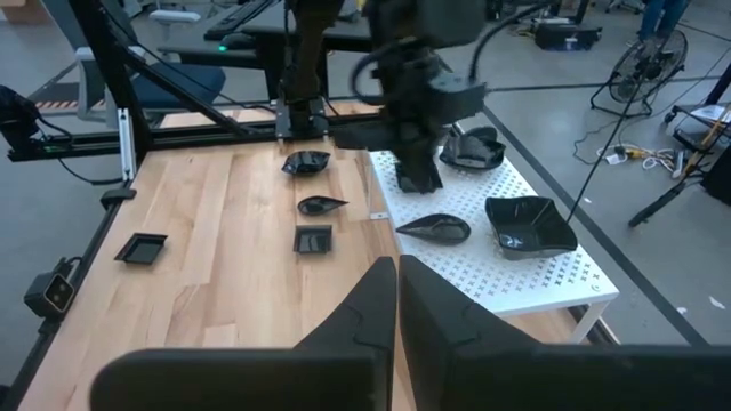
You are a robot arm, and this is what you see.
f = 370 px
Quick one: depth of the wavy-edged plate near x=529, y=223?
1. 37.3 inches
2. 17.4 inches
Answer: 2. 17.4 inches
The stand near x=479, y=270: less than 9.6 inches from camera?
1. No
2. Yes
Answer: 1. No
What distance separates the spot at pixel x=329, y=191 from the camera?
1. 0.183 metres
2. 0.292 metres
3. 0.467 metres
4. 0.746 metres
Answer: 4. 0.746 metres
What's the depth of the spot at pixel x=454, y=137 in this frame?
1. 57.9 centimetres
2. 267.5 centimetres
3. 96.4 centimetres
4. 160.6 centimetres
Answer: 1. 57.9 centimetres
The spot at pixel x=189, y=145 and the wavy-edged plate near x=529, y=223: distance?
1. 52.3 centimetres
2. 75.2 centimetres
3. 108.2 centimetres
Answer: 2. 75.2 centimetres
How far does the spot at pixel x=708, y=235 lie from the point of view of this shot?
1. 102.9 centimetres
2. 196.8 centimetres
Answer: 2. 196.8 centimetres
